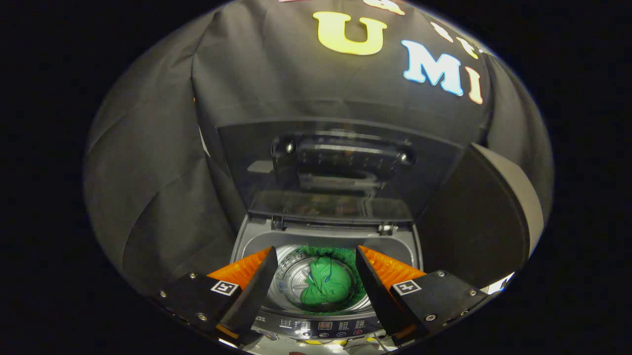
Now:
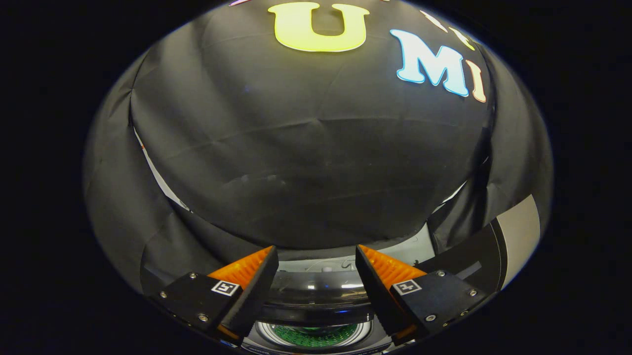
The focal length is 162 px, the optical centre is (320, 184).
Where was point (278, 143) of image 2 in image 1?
[310, 113]
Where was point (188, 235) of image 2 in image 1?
[210, 185]
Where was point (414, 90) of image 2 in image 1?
[417, 87]
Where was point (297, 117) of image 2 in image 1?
[328, 96]
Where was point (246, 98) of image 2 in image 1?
[293, 76]
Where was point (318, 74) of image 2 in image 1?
[346, 68]
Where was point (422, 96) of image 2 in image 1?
[423, 92]
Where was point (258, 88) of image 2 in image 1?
[303, 71]
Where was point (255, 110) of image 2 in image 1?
[298, 86]
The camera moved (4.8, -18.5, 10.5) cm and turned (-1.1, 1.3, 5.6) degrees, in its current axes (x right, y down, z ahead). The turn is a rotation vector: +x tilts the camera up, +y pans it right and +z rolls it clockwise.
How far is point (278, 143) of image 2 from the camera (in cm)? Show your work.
Match in image 1: (310, 113)
Lens distortion: too large to triangulate
Estimated depth ~ 48.1 cm
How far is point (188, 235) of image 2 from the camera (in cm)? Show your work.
Match in image 1: (210, 185)
Lens distortion: too large to triangulate
Estimated depth ~ 43.0 cm
